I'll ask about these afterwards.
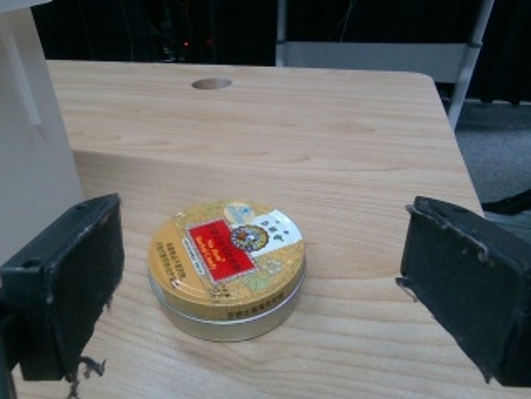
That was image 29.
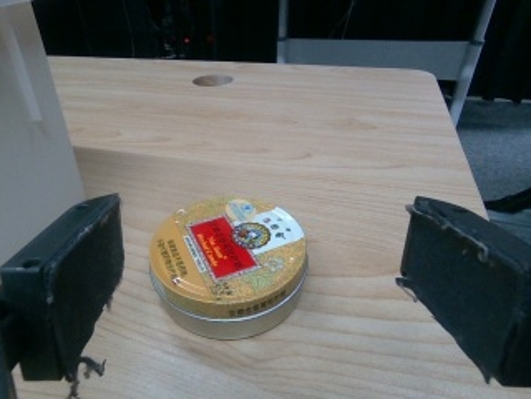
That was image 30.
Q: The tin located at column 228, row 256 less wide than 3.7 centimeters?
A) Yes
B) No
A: B) No
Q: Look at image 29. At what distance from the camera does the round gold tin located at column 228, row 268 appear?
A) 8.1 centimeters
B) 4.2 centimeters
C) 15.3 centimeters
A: C) 15.3 centimeters
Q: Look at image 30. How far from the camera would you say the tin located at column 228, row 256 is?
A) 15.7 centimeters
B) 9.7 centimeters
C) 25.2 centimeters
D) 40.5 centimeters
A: A) 15.7 centimeters
